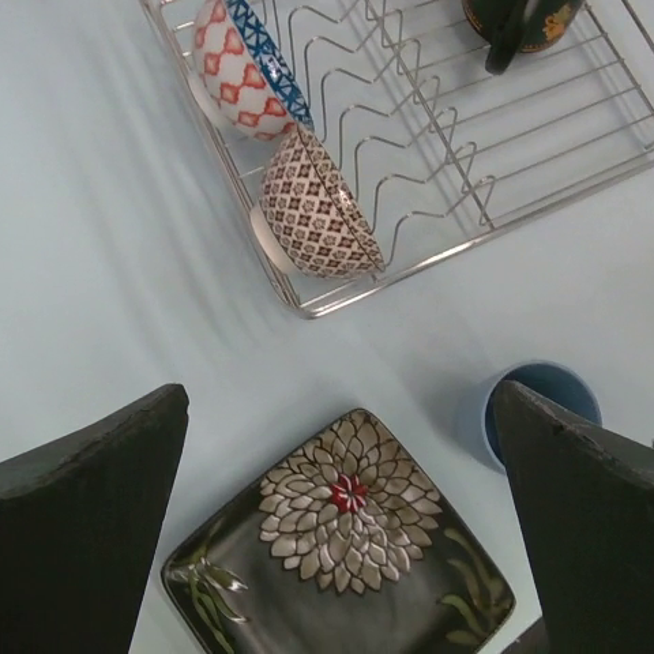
[request] Which way, right or left, is the wrong direction to pan the camera to centre the light-blue cup at pixel (551,380)?
[reply] left
[request] A person stands in front of the camera, facing it. Which of their hands, left or right, is farther from the black mug at pixel (514,26)?
[reply] right
